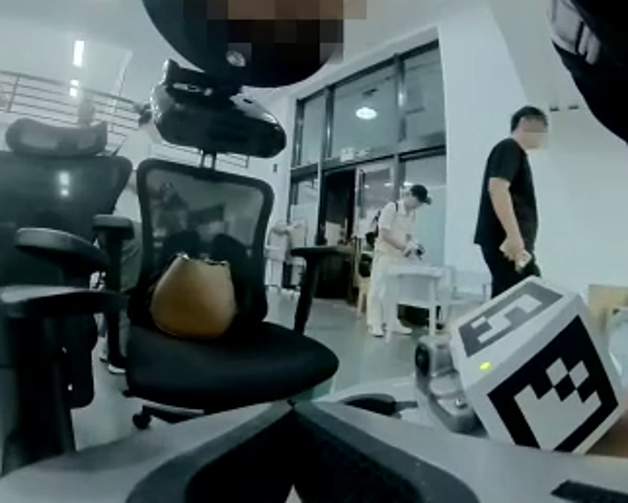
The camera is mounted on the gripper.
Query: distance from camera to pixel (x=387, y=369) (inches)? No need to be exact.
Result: That's 82 in.
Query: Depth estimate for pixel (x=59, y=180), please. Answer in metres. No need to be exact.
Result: About 0.68 m from the camera.
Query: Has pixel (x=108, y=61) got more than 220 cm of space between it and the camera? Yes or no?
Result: yes
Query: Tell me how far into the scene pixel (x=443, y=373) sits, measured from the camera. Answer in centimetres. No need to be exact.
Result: Maybe 16 cm.
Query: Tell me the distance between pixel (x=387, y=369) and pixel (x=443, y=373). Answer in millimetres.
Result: My estimate is 2140 mm.
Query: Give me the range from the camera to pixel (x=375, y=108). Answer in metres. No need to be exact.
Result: Roughly 5.10 m from the viewpoint.
